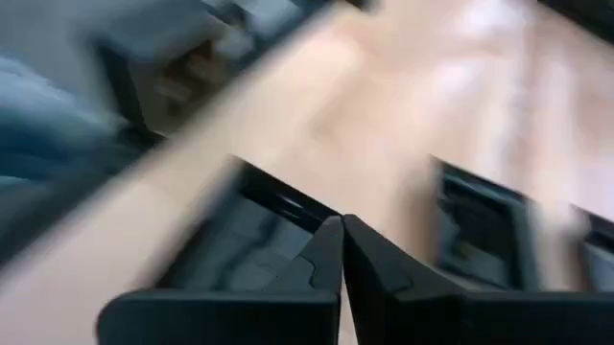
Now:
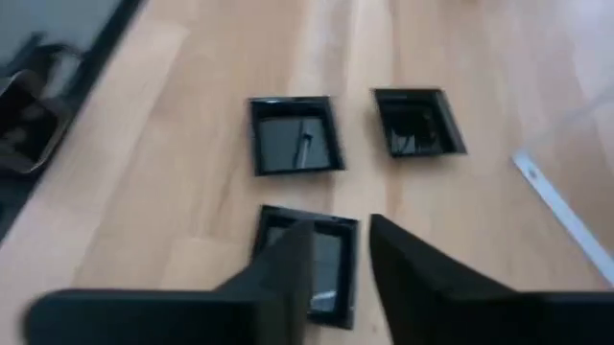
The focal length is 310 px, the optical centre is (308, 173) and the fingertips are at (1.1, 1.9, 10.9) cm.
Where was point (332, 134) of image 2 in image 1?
[522, 247]
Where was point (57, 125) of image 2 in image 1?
[208, 93]
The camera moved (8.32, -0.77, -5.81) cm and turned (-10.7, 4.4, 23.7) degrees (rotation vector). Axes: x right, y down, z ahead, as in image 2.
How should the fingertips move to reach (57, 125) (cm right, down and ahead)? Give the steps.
In image 1: (208, 93)
Lens distortion: small
Corrected for the turn = (208, 93) rotated by (10.7, -4.4, -23.7) degrees = (136, 83)
Shift in x = 136 - 57 = 79 px
Pixels from centre = 136 - 308 = -172 px
Depth = (focal length * move right - pixels from centre * move ahead) / shift = (310 * 8.32 - (-172) * (-5.81)) / 79 = (2579.2 - 999.32) / 79 = 1579.88 / 79 = 20.0 cm
Right of the camera ≈ -16.5 cm
Down from the camera ≈ -3.1 cm
From the fingertips = (right, down, depth) - fingertips = (-16.5, -3.1, 20.0) - (1.1, 1.9, 10.9) = (-17.6, -5.0, 9.1) cm
Between the fingers? no
